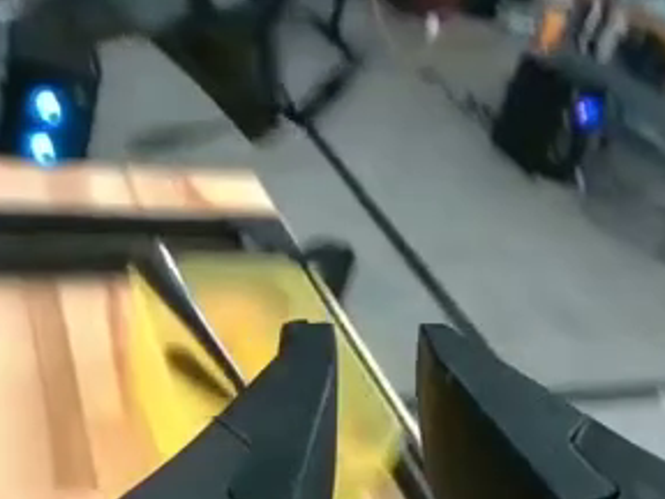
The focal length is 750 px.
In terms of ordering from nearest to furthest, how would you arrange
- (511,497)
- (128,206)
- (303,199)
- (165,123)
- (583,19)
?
1. (511,497)
2. (128,206)
3. (303,199)
4. (165,123)
5. (583,19)

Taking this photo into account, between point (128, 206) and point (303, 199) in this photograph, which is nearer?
point (128, 206)

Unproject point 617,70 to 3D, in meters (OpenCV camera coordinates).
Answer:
(1.355, -0.853, 3.575)

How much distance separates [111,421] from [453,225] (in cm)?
252.5

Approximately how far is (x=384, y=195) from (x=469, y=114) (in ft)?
4.57

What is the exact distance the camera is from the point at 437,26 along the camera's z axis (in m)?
5.60

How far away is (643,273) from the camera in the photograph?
9.749 feet

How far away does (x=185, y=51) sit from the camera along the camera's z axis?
0.33 metres

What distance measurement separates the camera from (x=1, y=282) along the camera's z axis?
55.2 centimetres

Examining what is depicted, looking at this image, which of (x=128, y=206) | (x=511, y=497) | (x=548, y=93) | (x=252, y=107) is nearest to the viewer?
(x=511, y=497)

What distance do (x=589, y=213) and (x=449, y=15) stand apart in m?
2.63

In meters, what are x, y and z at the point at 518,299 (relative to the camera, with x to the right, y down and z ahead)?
(0.621, 0.165, 2.530)

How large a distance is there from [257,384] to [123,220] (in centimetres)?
58.5

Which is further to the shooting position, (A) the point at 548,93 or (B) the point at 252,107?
(A) the point at 548,93

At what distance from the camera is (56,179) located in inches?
27.49

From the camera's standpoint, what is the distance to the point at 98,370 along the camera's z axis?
1.651 ft

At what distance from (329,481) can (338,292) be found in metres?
0.59

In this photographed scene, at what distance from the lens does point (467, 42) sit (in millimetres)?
5500

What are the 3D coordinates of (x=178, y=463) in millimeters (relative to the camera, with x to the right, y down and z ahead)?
(-13, 19, 66)

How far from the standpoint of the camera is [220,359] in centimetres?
50.5

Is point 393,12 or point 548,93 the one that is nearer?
point 548,93

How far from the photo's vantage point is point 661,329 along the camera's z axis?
261.6 cm

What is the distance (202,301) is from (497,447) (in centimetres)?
48.2
